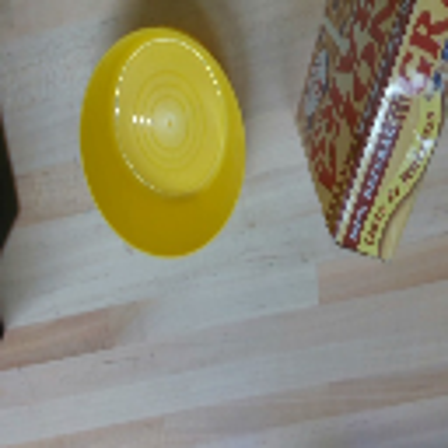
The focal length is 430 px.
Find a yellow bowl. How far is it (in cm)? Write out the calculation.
Position in the image: (162, 131)
Endpoints: (82, 141), (243, 141)
Apparent span = 243 - 82 = 161 px
Actual span ≈ 11.7 cm
Depth = focal length · actual span / apparent span = 430 · 11.7 / 161 = 31.2 cm
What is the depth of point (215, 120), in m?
0.328
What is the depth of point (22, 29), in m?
0.310
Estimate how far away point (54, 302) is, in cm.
39.6
